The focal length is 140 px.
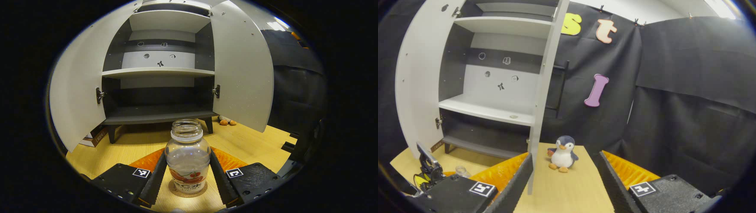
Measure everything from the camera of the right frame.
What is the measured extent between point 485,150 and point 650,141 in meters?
1.134

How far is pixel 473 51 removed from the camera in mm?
615

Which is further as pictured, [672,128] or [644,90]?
[644,90]

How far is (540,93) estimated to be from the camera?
28.1 centimetres

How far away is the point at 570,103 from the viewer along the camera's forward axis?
111.3cm

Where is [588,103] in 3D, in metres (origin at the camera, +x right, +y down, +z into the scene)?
(0.180, -0.033, 1.125)

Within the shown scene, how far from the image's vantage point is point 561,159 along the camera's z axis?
749 millimetres

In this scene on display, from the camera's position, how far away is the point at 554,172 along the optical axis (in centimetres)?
73.6

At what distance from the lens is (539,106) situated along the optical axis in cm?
28.8

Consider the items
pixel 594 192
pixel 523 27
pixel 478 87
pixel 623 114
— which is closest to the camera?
pixel 523 27

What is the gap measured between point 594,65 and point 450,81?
1001 millimetres

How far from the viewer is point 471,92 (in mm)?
690

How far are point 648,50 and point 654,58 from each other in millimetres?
111

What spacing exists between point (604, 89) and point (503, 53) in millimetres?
820

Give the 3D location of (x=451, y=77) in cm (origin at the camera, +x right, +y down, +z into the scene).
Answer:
(-58.1, -16.1, 49.1)

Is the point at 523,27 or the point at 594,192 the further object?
the point at 594,192

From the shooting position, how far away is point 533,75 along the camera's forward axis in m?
0.758

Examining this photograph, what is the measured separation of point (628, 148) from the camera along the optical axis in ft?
3.729

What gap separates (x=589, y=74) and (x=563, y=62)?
0.238 m

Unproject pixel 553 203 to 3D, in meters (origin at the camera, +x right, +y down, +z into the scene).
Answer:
(-0.058, 0.519, 0.494)

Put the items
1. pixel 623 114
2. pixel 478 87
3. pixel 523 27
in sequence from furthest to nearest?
pixel 623 114, pixel 478 87, pixel 523 27

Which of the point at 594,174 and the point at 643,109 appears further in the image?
the point at 643,109

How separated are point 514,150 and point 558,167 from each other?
0.304 meters
